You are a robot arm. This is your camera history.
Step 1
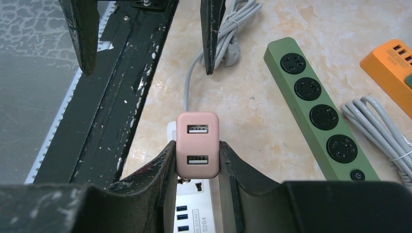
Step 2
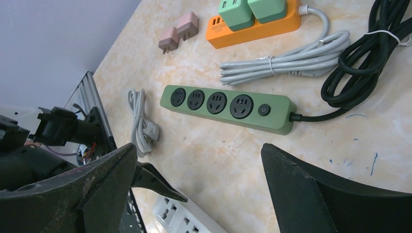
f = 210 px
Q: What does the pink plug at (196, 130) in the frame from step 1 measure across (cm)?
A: 2.4 cm.
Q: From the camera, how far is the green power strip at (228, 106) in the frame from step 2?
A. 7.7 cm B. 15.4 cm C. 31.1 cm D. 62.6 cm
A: C
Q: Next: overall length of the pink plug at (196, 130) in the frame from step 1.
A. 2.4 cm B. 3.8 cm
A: B
